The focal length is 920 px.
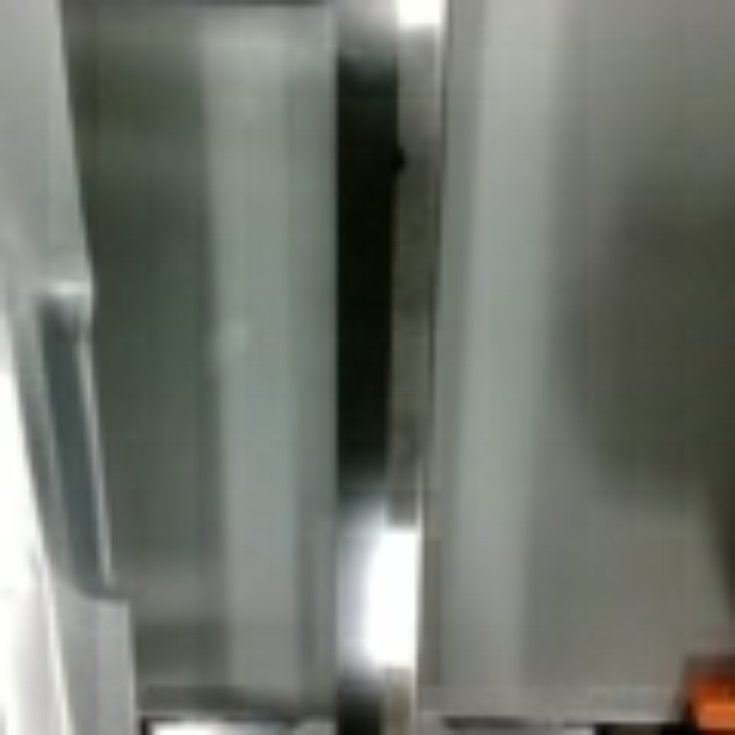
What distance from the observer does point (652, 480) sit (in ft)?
1.12

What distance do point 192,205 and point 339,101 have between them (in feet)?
0.24

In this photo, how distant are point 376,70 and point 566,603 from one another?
8.24 inches

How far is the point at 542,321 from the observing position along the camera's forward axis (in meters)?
0.32

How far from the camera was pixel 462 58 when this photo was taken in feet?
0.95

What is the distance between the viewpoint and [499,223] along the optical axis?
30.7 cm

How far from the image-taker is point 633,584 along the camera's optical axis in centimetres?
35.5

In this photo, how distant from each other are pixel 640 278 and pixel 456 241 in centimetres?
6.3

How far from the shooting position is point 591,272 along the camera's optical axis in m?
0.31

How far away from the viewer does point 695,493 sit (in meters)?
0.34

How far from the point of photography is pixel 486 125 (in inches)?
11.67

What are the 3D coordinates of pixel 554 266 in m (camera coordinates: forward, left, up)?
(0.313, -0.053, 0.044)

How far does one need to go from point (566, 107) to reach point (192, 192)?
0.401 feet

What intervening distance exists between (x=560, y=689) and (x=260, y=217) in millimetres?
215

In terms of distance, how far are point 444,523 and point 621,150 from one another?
147mm

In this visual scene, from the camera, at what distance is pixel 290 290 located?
0.31 metres

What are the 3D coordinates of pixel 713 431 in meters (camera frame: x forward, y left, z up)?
(0.335, -0.113, -0.013)

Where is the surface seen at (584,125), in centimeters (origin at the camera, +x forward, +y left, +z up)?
(29.6, -5.9, 8.6)
